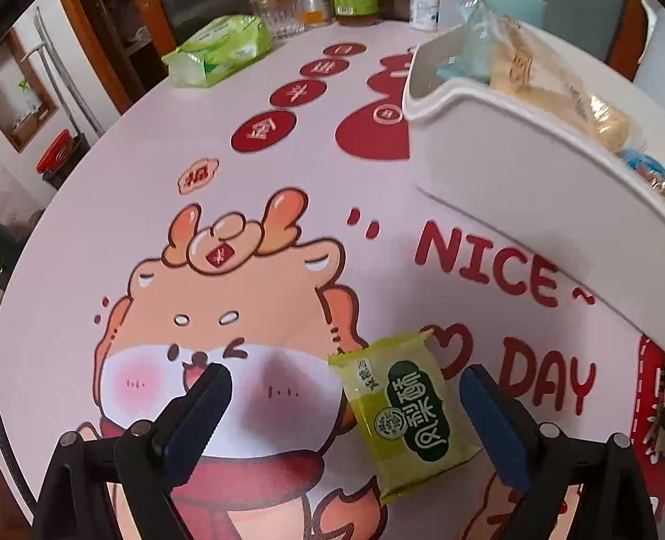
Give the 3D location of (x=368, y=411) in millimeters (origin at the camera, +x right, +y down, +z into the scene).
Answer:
(14, 56, 107)

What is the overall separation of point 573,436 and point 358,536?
0.12 m

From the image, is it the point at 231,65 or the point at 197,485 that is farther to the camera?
the point at 231,65

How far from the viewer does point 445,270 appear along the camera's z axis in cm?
14.8

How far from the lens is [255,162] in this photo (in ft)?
0.67

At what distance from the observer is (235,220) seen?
179 mm

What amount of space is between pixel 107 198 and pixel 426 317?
29.5 cm

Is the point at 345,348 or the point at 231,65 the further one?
the point at 231,65

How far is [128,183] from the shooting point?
223 millimetres

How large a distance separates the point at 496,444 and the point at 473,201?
12.4 cm

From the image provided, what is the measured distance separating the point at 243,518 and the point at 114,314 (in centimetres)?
15.0

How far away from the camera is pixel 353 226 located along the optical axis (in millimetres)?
167

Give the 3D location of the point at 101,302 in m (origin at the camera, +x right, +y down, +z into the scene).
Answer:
(-0.168, 0.021, 0.165)

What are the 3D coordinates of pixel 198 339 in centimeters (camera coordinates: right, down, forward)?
(-7.3, 3.7, 14.5)

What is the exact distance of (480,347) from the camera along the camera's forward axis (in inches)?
5.02

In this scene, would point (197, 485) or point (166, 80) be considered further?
point (166, 80)

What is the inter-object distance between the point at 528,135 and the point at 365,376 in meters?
0.12

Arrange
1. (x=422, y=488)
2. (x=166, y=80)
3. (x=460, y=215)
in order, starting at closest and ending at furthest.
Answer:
(x=422, y=488) → (x=460, y=215) → (x=166, y=80)

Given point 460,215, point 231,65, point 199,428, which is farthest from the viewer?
point 231,65

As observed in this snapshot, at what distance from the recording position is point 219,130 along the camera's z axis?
0.771ft

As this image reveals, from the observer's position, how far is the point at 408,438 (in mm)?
99

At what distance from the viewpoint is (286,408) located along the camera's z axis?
125mm

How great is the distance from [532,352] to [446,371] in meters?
0.05
